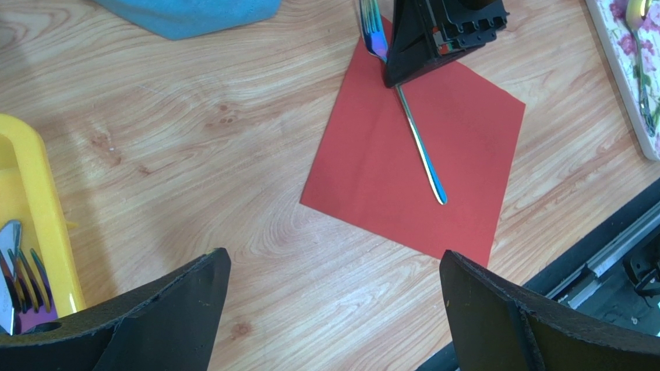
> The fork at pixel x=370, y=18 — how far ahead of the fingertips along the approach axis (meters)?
0.289 m
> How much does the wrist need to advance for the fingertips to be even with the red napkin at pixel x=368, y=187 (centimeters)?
15.6 cm
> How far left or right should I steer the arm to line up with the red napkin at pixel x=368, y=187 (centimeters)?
2.9 cm right
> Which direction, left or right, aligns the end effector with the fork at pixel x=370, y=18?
right
